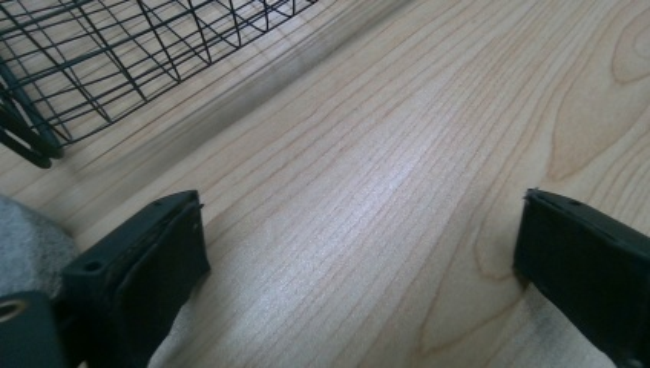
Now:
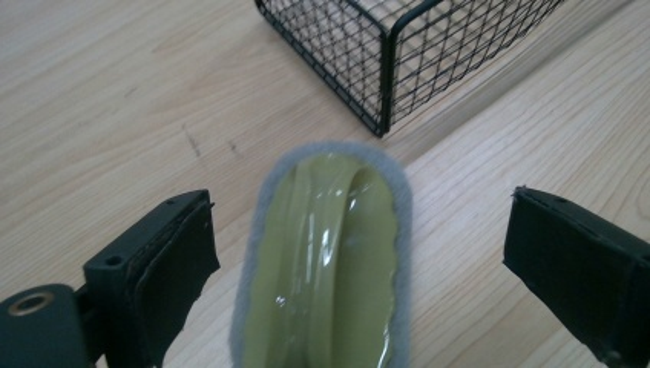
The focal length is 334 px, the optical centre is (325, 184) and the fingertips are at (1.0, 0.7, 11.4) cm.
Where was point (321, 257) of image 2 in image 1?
out of view
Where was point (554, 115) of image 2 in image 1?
[360, 113]
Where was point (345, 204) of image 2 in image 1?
out of view
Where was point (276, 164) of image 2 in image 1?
out of view
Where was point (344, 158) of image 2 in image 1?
out of view
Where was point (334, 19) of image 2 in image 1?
out of view
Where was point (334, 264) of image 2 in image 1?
out of view
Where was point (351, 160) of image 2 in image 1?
out of view
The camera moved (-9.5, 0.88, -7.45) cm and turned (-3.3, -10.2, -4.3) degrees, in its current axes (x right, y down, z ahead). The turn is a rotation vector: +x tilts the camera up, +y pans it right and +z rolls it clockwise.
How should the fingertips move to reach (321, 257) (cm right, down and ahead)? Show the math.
Same point in image 1: out of view, so can't triangulate
Estimated depth: about 11.9 cm
Right of the camera = (x - centre x) * depth / focal length = (321 - 325) * 11.9 / 334 = -0.1 cm
Down from the camera = (y - centre y) * depth / focal length = (257 - 184) * 11.9 / 334 = 2.6 cm
From the fingertips = (right, down, depth) - fingertips = (-0.1, 2.6, 11.9) - (1.0, 0.7, 11.4) = (-1.1, 1.9, 0.5) cm
If I closed now, would that point be between the fingertips? no
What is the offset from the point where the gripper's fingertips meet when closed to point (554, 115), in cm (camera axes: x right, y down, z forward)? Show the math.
Same point in image 1: (360, 113)
Lens distortion: small
Corrected for the turn = (360, 113) rotated by (3.3, 10.2, 4.3) degrees = (429, 95)
Parallax in x = 429 - 554 = -125 px
Pixels from centre = 429 - 325 = 104 px
Depth = (focal length * move right - pixels from centre * move ahead) / parallax = (334 * (-9.5) - 104 * (-7.45)) / (-125) = (-3173 - (-774.8)) / (-125) = -2398.2 / (-125) = 19.2 cm
Right of the camera = (x - centre x) * depth / focal length = (554 - 325) * 19.2 / 334 = 13.2 cm
Down from the camera = (y - centre y) * depth / focal length = (115 - 184) * 19.2 / 334 = -4.0 cm
From the fingertips = (right, down, depth) - fingertips = (13.2, -4.0, 19.2) - (1.0, 0.7, 11.4) = (12.2, -4.7, 7.8) cm
If I closed now, would that point be between the fingertips? no
